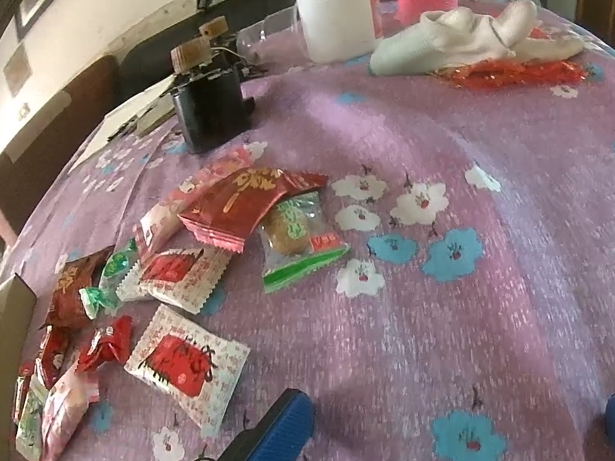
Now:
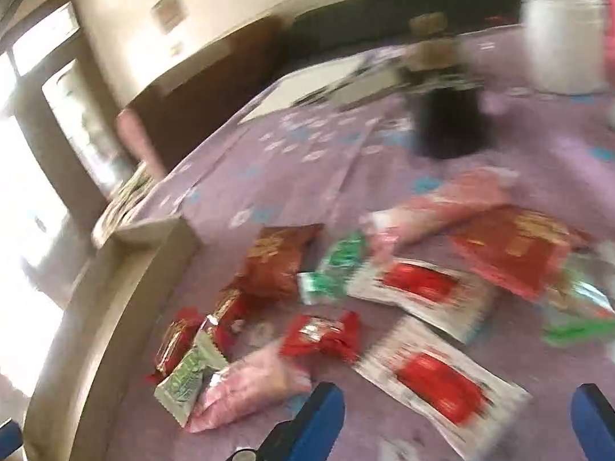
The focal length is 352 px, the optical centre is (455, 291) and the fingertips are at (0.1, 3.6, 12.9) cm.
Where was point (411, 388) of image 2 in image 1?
[157, 372]
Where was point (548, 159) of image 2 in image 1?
[299, 120]
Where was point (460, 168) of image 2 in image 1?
[220, 154]
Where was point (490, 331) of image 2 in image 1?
[222, 296]
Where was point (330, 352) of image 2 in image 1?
[109, 358]
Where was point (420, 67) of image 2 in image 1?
[180, 69]
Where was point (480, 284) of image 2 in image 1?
[212, 253]
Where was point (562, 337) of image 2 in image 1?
[279, 281]
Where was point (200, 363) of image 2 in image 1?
[34, 404]
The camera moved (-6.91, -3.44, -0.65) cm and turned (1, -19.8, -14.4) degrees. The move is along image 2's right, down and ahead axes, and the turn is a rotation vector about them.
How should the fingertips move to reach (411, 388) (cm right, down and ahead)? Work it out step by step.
In image 1: (157, 372)
Lens distortion: too large to triangulate
Depth by eye ~ 15.0 cm
Right of the camera ~ -2.0 cm
Down from the camera ~ 4.3 cm
Offset = (right, down, depth) - fingertips = (-2.0, 4.3, 15.0) - (0.1, 3.6, 12.9) = (-2.1, 0.7, 2.1) cm
If I closed now, would that point be between the fingertips? no
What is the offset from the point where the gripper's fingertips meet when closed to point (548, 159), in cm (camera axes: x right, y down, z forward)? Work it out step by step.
In image 1: (299, 120)
Lens distortion: too large to triangulate
Depth by eye ~ 24.1 cm
Right of the camera ~ 6.8 cm
Down from the camera ~ -9.8 cm
Offset = (right, down, depth) - fingertips = (6.8, -9.8, 24.1) - (0.1, 3.6, 12.9) = (6.7, -13.4, 11.2) cm
If I closed now, would that point be between the fingertips? no
